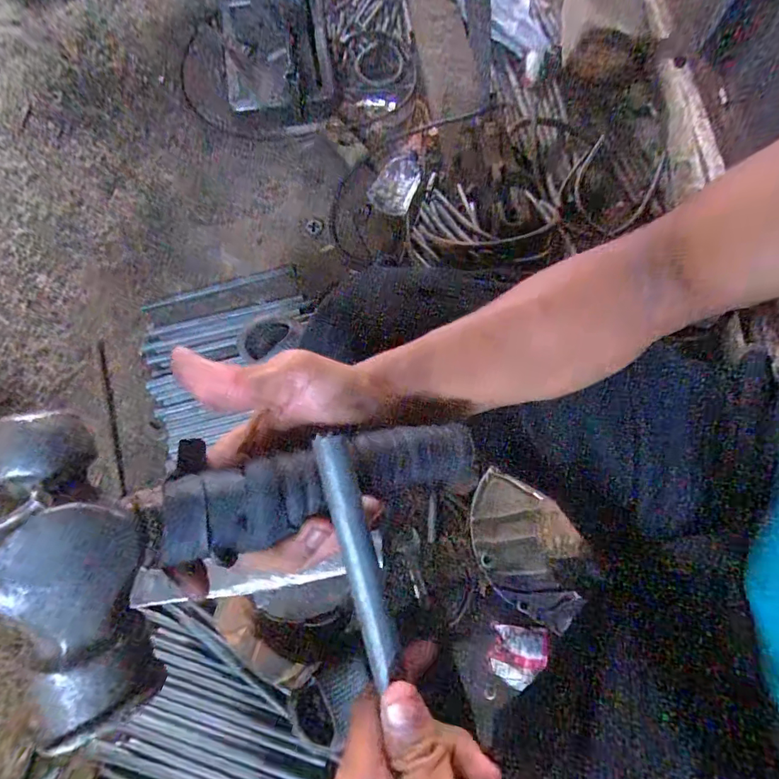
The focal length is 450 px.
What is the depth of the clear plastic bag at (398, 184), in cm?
105.0
